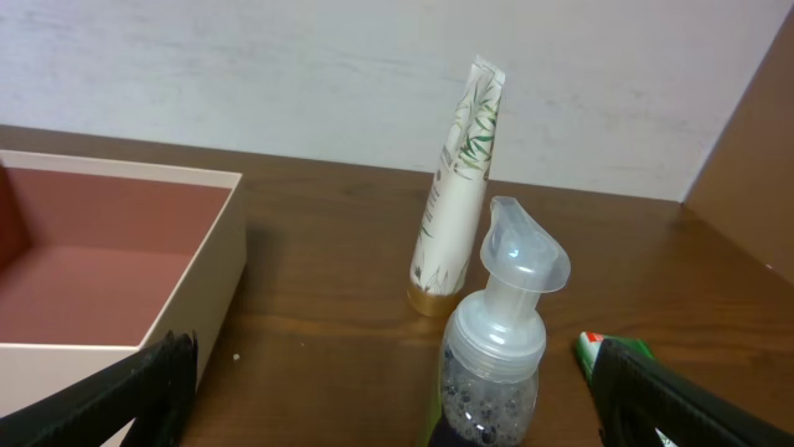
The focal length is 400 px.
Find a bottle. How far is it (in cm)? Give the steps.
Location: (494, 335)
Opposite edges: (450, 317), (545, 342)
Span in pixels = √((545 − 450)² + (342 − 317)²) = 98 px
Real span ≈ 4.2 cm
Distance = focal length × real span / span in pixels = 400 × 4.2 / 98 = 17.1 cm
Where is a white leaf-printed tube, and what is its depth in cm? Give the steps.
Location: (439, 265)
Opposite edges: (427, 314), (487, 63)
Span in pixels = √((487 − 427)² + (314 − 63)²) = 258 px
Real span ≈ 20.6 cm
Distance = focal length × real span / span in pixels = 400 × 20.6 / 258 = 31.9 cm
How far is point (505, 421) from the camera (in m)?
0.165
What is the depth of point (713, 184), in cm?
61.7
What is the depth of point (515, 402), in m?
0.169
